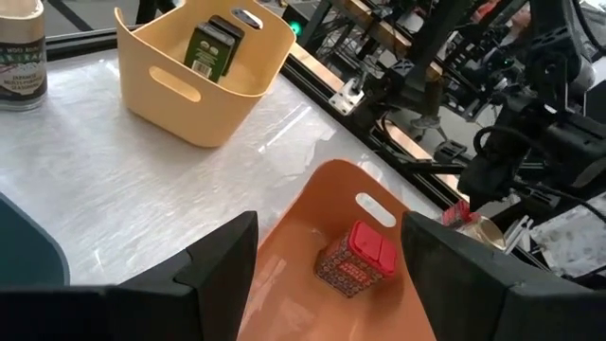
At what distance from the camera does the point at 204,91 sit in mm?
344

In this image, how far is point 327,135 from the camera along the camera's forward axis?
2.020 ft

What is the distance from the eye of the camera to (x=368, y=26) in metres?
1.539

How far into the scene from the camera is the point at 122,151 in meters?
0.363

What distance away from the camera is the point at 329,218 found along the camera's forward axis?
0.420m

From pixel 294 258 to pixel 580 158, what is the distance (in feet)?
1.169

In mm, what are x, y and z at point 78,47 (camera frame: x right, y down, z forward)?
(-307, -170, 411)

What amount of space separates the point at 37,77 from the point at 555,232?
141.23 inches

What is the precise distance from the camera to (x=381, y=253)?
1.172 feet

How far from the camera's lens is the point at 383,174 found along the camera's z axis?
2.072ft

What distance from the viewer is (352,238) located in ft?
1.153

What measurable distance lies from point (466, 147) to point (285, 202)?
32.0cm

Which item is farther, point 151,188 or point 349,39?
point 349,39

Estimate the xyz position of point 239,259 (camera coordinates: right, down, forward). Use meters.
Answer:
(-0.018, 0.023, 0.084)

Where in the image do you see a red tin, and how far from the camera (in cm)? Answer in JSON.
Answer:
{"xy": [355, 258], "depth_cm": 34.6}

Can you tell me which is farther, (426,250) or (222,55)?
(222,55)

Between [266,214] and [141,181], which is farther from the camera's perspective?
[266,214]

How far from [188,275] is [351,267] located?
0.318 meters
